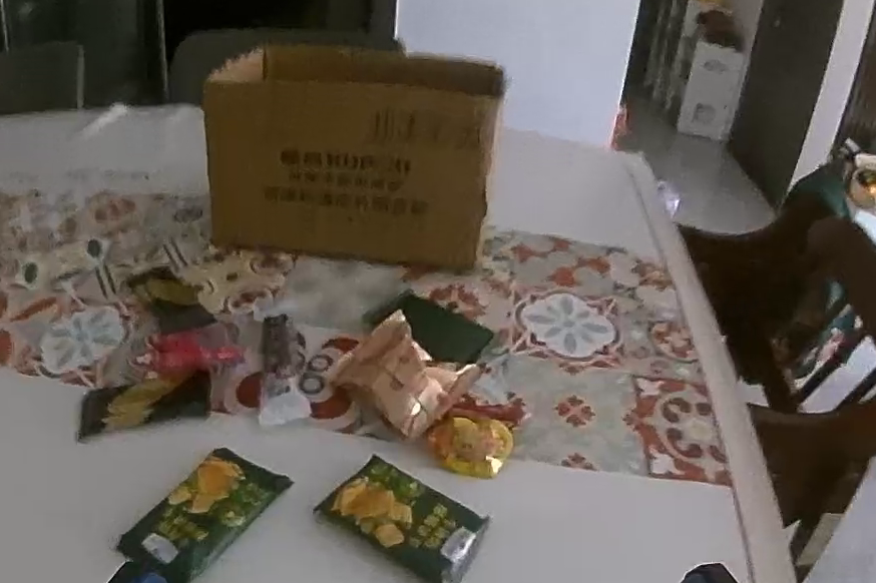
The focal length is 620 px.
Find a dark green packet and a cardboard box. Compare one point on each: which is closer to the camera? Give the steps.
Dark green packet: at (427, 533), depth ≈ 30.7 cm
Cardboard box: at (355, 153), depth ≈ 44.1 cm
Compare the depths: 30.7 < 44.1
Answer: dark green packet
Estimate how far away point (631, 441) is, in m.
0.38
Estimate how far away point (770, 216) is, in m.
2.52
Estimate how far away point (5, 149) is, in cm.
71.4
